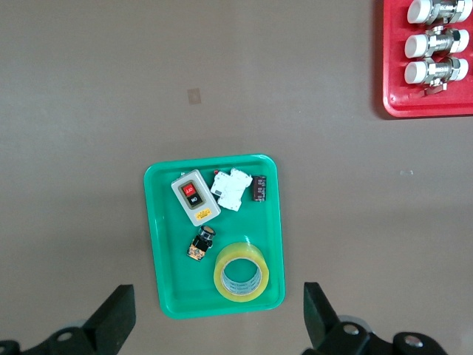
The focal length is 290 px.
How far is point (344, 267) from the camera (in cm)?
63.6
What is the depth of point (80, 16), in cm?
53.7
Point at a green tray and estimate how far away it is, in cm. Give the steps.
Pixel: (189, 295)
Endpoints: (208, 158), (223, 314)
Size in the image = sqrt((223 - 208)^2 + (314 - 158)^2) = 157 px
Physical size ≈ 33.0 cm
Distance from the camera = focal length * physical size / size in the image = 290 * 33.0 / 157 = 61.0 cm
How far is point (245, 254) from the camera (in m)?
0.568
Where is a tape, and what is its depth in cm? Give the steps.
Pixel: (235, 291)
Endpoints: (241, 242), (241, 302)
Size in the image = 302 - 242 = 60 px
Physical size ≈ 11.9 cm
Distance from the camera = focal length * physical size / size in the image = 290 * 11.9 / 60 = 57.5 cm
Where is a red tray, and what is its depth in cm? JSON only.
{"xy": [404, 100], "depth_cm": 59.3}
